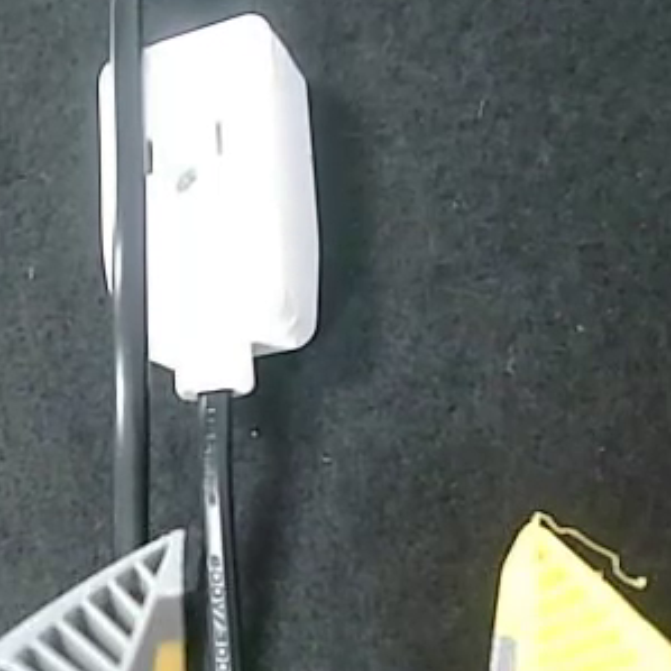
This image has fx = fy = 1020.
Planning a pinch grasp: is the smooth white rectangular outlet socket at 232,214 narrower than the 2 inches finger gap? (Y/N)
Y
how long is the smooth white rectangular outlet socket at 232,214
2.2 inches
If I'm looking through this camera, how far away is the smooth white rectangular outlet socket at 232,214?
5.9 inches
